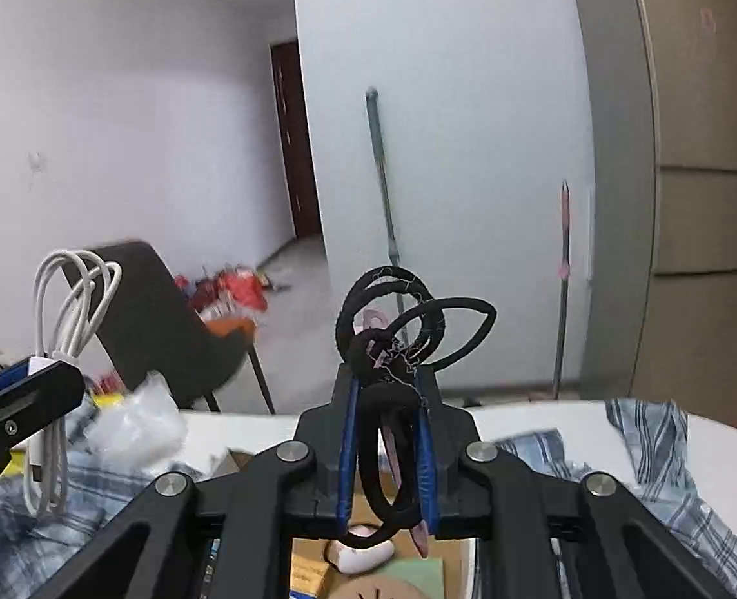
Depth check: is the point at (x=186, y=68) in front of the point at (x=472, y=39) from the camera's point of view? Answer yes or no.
no
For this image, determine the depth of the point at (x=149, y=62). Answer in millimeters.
about 1906 millimeters
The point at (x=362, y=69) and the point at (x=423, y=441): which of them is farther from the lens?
the point at (x=362, y=69)
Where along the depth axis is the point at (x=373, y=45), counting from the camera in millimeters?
about 1097 millimeters
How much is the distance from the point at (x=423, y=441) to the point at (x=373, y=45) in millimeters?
about 1324 millimeters
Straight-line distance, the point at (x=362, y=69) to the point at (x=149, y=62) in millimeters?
about 1744 millimeters
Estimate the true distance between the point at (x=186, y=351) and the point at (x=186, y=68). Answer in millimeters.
about 2354 millimeters
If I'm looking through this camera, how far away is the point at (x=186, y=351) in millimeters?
about 1002 millimeters
